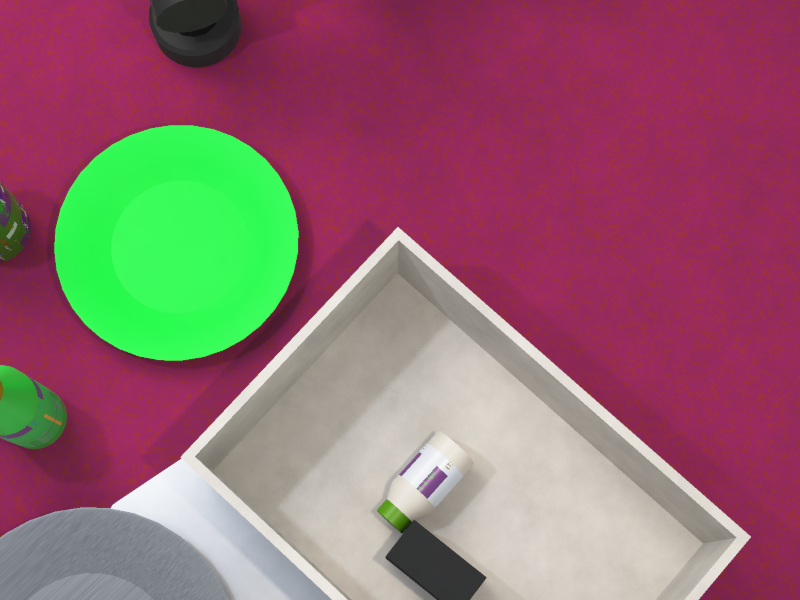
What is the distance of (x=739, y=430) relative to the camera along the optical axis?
120.8 cm

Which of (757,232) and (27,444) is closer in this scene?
(27,444)

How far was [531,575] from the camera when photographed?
1174mm

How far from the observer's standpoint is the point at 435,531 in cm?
118.1

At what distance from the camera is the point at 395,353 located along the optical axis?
1.216m

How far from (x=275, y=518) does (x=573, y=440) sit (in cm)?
27.4

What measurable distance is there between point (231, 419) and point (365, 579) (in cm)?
19.9

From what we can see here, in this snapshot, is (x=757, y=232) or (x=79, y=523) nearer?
(x=79, y=523)

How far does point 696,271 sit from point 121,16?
59.8 cm

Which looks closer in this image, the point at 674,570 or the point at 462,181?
the point at 674,570

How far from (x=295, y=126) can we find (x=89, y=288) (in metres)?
0.244

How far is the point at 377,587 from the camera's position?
3.840 ft

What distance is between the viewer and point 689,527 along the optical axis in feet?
3.838

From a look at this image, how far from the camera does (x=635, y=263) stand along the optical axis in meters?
1.241

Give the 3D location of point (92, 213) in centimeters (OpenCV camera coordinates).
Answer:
(-28.3, -8.0, 123.4)

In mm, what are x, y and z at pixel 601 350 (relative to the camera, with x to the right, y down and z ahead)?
(184, 46, 1223)

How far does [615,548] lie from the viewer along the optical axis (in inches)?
46.43
